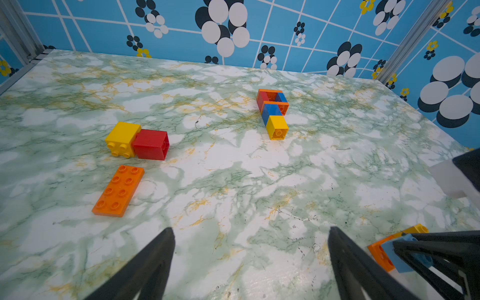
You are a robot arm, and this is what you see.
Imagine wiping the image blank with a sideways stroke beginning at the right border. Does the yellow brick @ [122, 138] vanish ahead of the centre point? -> no
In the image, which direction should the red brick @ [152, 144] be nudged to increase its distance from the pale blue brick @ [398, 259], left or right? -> left
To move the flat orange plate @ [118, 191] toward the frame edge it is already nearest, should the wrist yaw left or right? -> right
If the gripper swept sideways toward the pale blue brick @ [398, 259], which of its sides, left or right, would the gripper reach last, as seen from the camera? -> right
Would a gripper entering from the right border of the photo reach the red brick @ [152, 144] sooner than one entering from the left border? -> no
